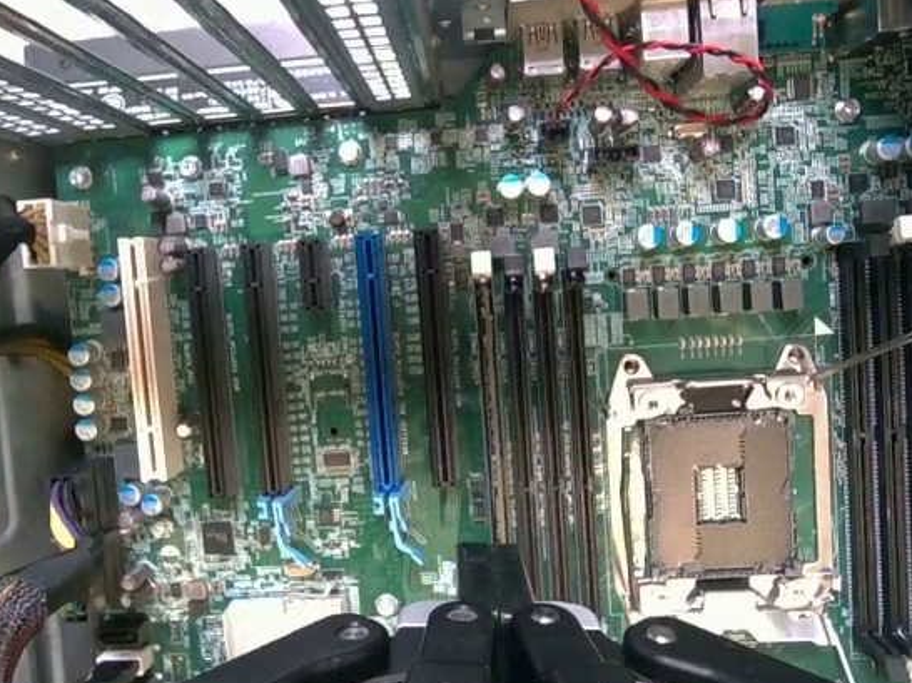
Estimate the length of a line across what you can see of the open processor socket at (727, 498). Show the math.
Actual size ≈ 7.6 cm
Endpoints: (612, 505), (831, 493)
Apparent size = √((831 - 612)² + (505 - 493)²) = 219 px
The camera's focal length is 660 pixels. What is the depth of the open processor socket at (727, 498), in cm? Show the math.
Depth = focal length × actual size / apparent size = 660 × 7.6 / 219 = 22.9 cm
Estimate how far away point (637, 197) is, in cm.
22.8
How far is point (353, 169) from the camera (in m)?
0.234
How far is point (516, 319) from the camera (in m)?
0.230
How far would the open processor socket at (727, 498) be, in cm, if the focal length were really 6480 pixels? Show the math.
Depth = focal length × actual size / apparent size = 6480 × 7.6 / 219 = 224.9 cm
